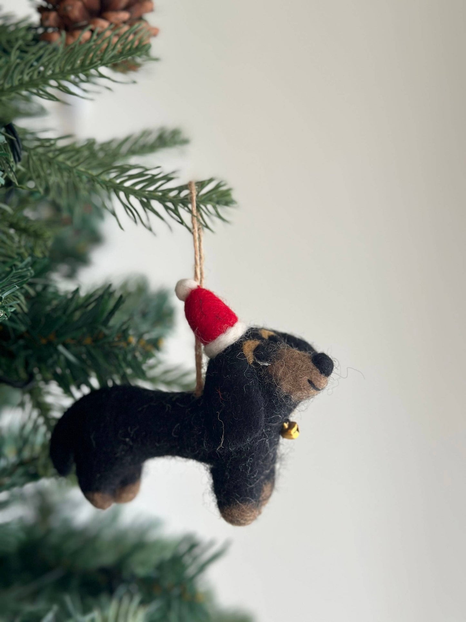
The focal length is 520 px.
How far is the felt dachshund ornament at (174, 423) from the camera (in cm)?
28.2
